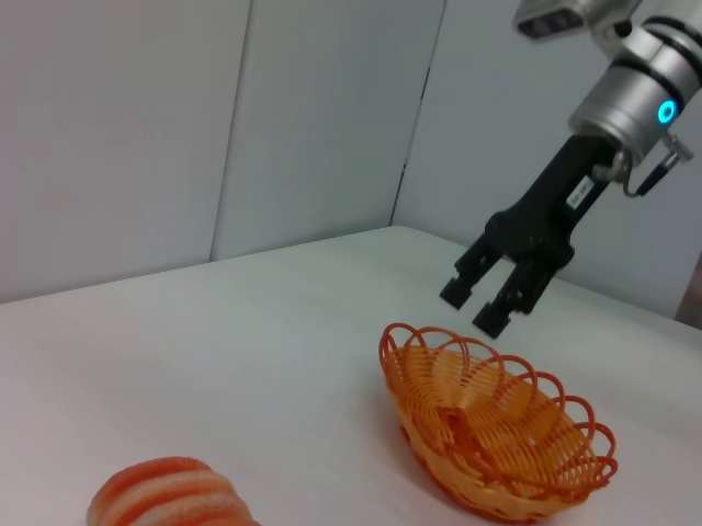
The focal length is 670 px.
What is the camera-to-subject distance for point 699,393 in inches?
23.21

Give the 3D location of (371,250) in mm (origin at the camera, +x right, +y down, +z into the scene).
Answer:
(33, -19, 793)

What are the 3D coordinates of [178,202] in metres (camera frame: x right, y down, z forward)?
(-0.142, -0.055, 0.574)

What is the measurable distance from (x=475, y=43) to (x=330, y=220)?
305 mm

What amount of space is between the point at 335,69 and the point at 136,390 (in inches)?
17.09

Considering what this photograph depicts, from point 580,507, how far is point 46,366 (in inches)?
12.69

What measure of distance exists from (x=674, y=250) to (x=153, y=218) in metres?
0.597

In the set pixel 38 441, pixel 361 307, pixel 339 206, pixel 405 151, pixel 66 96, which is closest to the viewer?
pixel 38 441

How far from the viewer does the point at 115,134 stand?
19.51 inches

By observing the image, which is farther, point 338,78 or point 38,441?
point 338,78

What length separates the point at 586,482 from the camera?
0.346 metres

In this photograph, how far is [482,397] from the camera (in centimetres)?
43.7

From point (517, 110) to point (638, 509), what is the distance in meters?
0.574

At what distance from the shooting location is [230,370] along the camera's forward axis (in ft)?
1.459

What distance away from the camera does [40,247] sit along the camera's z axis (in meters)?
0.475

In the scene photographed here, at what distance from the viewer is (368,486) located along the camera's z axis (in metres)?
0.361

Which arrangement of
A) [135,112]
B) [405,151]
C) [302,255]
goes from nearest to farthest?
[135,112] → [302,255] → [405,151]

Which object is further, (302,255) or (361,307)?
(302,255)

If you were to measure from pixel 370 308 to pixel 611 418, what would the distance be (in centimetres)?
21.9

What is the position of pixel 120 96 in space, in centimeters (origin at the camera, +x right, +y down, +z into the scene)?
(-16.2, -12.3, 48.7)

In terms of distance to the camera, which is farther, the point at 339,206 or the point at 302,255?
the point at 339,206

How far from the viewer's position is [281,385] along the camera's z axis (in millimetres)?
442

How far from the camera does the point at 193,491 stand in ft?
0.863
